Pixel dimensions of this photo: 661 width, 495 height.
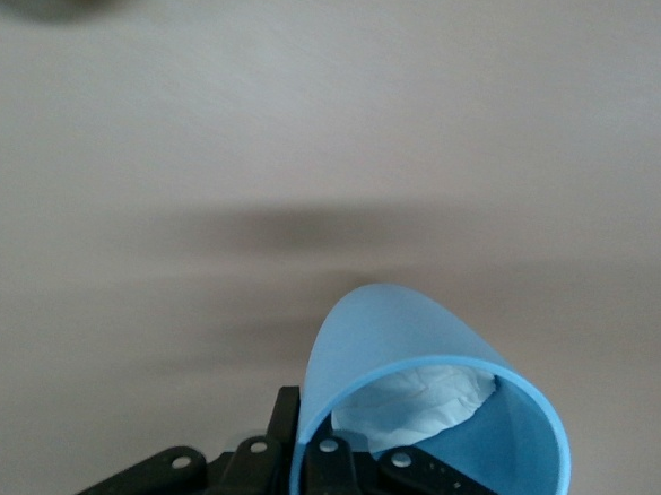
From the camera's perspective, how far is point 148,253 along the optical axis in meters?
0.283

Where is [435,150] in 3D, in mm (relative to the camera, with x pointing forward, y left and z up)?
(285, -68, 63)

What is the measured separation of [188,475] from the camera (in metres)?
0.105

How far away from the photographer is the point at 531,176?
11.61 inches

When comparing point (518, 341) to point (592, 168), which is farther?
point (518, 341)

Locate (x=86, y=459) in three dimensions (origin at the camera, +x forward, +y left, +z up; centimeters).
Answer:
(31.3, 17.6, -15.3)

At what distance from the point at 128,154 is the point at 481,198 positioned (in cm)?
22.9

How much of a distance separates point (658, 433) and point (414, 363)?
0.368 m

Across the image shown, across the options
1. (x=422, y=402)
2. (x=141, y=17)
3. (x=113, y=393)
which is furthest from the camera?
(x=113, y=393)

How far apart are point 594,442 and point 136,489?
1.234 ft

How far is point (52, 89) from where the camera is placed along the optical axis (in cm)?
25.6

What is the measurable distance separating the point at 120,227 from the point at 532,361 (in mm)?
307

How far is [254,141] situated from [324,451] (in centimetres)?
20.3

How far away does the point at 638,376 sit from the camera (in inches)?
13.41

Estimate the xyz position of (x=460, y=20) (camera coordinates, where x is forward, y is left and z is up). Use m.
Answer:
(0.268, -0.080, 0.139)

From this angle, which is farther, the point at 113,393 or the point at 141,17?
the point at 113,393

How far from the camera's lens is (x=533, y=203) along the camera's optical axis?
0.299m

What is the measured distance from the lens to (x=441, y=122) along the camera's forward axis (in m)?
0.281

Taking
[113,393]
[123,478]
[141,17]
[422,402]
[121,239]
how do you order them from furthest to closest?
[113,393] > [121,239] > [141,17] > [422,402] > [123,478]

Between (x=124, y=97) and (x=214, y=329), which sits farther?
(x=214, y=329)

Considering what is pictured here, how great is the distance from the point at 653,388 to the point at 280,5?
39.3 cm

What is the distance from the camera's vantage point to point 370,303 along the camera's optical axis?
20.5 centimetres

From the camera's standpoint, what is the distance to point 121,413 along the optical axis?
0.307 metres
